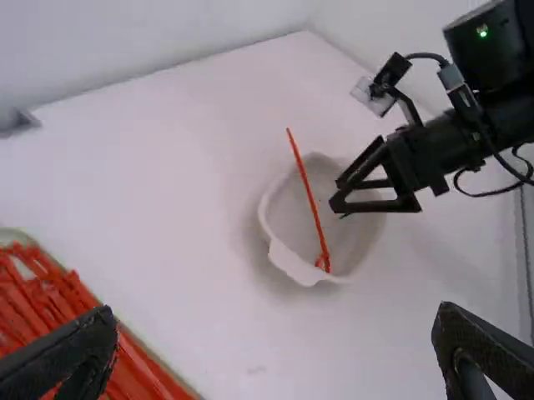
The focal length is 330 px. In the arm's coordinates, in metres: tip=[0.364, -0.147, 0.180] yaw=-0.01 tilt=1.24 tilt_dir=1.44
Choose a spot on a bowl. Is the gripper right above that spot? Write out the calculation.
Bowl: pixel (275, 242)
Where the gripper would land: below the picture
Error right in the picture ≈ 0.060 m
Error up in the picture ≈ 0.162 m
Picture right, in the arm's axes = (cos(yaw), sin(yaw)) = (cos(-0.01), sin(-0.01)) = (1.000, -0.010)
Picture up, in the arm's axes = (-sin(yaw), cos(yaw)) = (0.010, 1.000)
Move = error right × picture right + error up × picture up = 0.060 × (1.000, -0.010) + 0.162 × (0.010, 1.000) = (0.062, 0.161) m
Goal = tip + move = (0.364, -0.147) + (0.062, 0.161) = (0.426, 0.014) m
Length of the move = √(0.062² + 0.161²) = 0.173 m
Lined up (within 0.02 m)? 0.173 ≥ 0.02, so no
